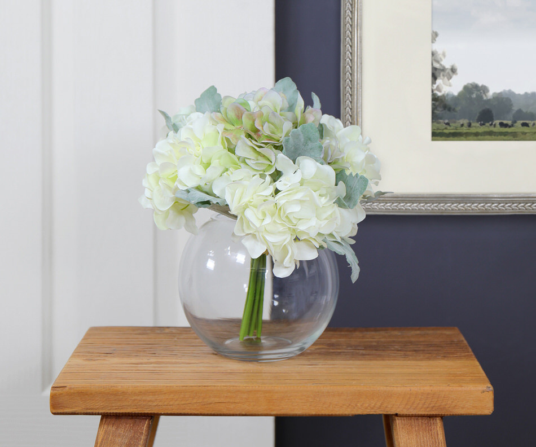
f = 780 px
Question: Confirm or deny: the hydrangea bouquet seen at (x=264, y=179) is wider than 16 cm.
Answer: Yes

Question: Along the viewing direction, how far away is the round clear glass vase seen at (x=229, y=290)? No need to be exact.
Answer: 89 cm

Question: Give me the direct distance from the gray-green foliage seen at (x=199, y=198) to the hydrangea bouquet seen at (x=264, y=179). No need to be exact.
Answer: 7 cm

